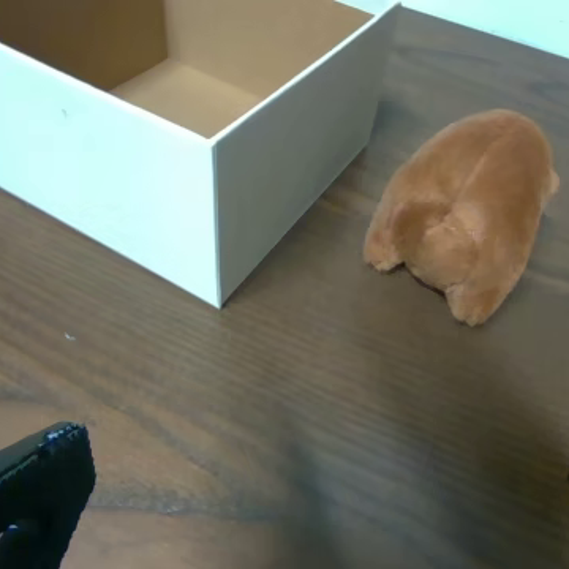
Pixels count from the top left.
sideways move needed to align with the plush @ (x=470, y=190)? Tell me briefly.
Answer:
Probably 3 inches right.
